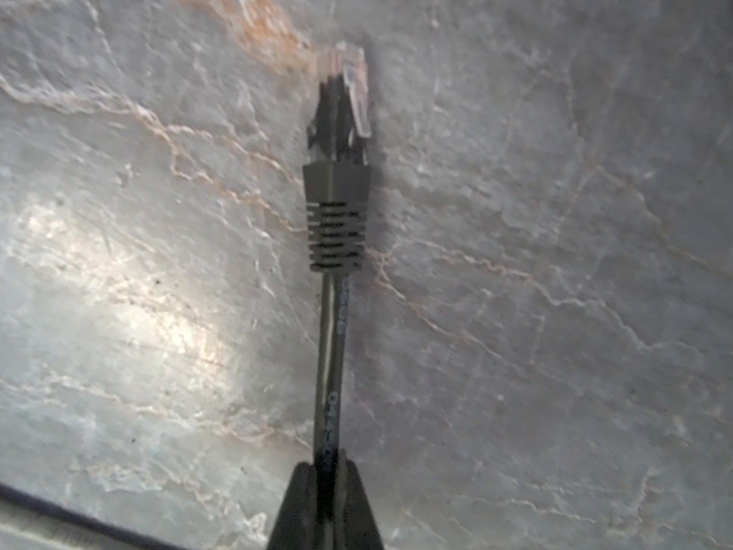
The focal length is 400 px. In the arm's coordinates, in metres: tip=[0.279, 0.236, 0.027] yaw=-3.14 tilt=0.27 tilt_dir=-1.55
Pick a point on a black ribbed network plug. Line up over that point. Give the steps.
Black ribbed network plug: pixel (338, 164)
Where the gripper would land: (316, 442)
Gap right in the picture ≈ 0.005 m
Gap up in the picture ≈ 0.070 m
Picture right, in the arm's axes = (cos(yaw), sin(yaw)) = (cos(-3.14), sin(-3.14)) = (-1.000, -0.002)
Picture up, in the arm's axes = (-sin(yaw), cos(yaw)) = (0.002, -1.000)
Move = gap right · picture right + gap up · picture up = 0.005 · (-1.000, -0.002) + 0.070 · (0.002, -1.000) = (-0.005, -0.070) m
New position = tip + move = (0.279, 0.236) + (-0.005, -0.070) = (0.274, 0.166) m
Distance to move = √((-0.005)² + (-0.070)²) = 0.070 m
Lined up to begin with (within 0.02 m)? 0.070 ≥ 0.02, so no
